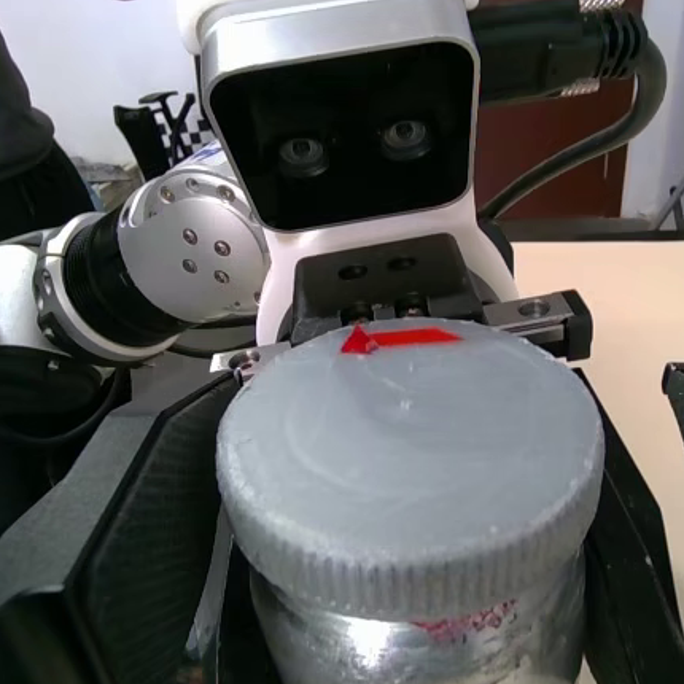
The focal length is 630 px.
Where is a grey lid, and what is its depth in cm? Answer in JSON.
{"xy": [406, 484], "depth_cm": 6.7}
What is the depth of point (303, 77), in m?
0.088
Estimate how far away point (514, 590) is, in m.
0.063
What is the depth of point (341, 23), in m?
0.086
